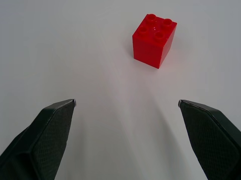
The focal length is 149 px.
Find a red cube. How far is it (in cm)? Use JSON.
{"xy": [154, 35], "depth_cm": 13.4}
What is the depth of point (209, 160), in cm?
6.8
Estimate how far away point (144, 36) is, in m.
0.135
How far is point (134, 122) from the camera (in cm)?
13.4
